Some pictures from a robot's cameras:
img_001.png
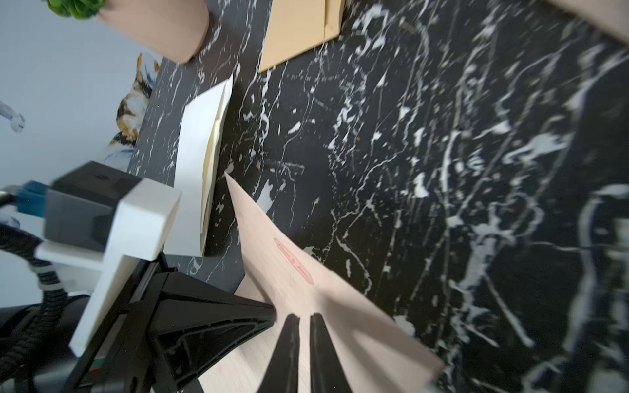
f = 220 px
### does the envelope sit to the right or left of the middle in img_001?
left

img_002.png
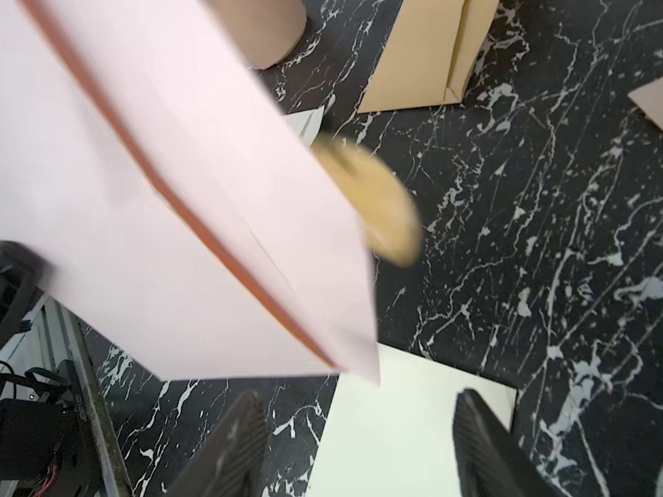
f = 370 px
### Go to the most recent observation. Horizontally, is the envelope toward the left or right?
right

